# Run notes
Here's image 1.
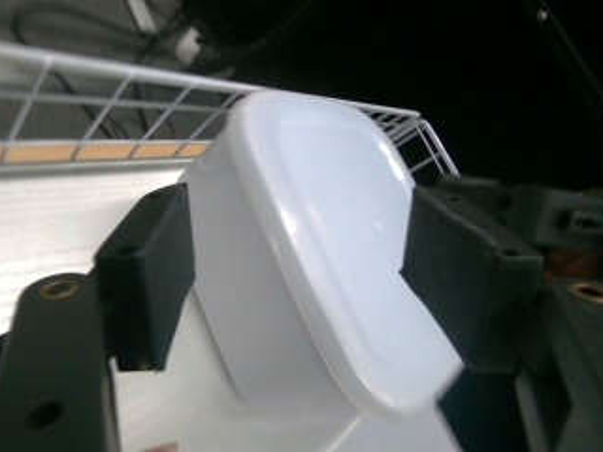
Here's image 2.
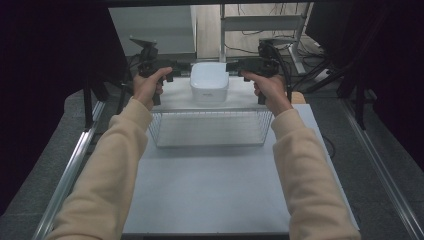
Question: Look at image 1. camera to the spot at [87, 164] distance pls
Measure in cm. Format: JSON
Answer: {"result_cm": 37.7}

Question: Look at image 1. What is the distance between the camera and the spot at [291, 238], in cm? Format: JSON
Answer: {"result_cm": 28.4}

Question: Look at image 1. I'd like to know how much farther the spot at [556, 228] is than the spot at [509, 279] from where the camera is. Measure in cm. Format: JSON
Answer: {"result_cm": 11.8}

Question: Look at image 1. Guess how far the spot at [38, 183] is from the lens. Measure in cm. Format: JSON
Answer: {"result_cm": 34.0}

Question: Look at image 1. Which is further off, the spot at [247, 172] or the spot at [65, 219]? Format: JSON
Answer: {"result": "spot at [65, 219]"}

